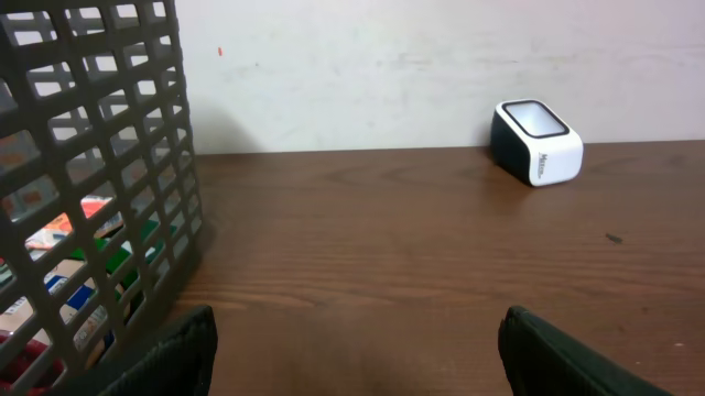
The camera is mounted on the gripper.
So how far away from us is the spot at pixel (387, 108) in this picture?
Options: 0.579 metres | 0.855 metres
0.579 metres
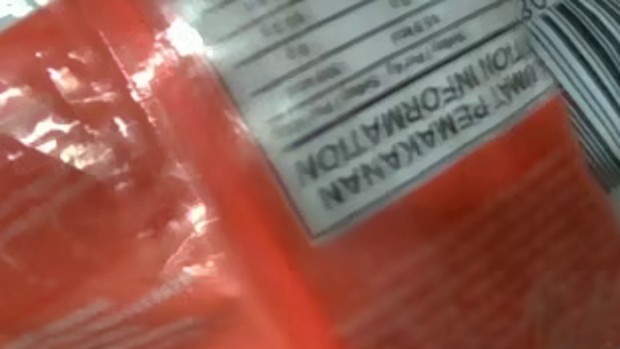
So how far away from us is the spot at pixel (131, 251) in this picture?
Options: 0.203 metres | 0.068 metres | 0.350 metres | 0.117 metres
0.068 metres
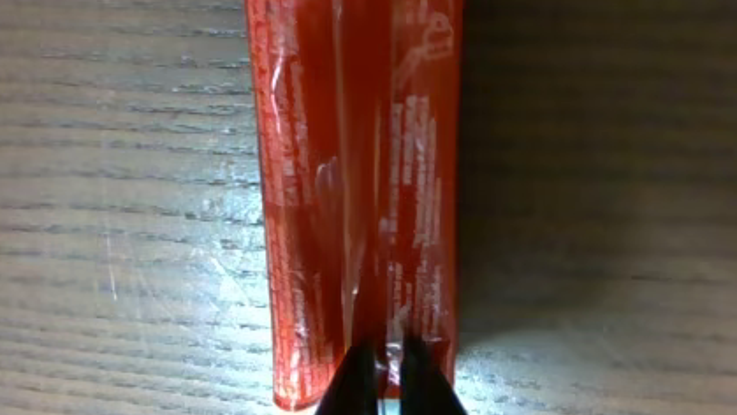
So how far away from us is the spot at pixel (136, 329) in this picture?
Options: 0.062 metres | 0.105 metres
0.105 metres
